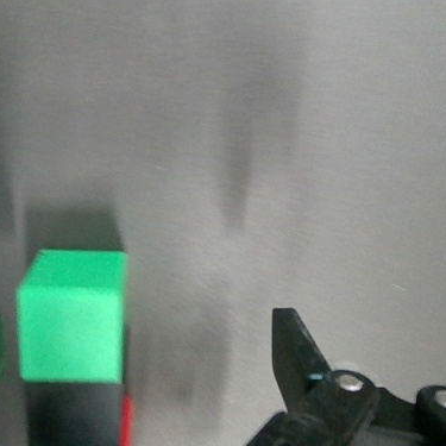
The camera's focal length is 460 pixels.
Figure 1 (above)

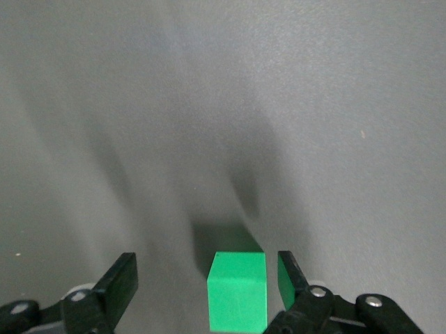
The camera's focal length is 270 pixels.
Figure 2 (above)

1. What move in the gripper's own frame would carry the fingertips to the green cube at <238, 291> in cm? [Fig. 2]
Right: 1.8 cm; down: 0.7 cm; back: 1.0 cm.
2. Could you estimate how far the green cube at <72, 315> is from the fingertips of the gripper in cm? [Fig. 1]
2.8 cm.
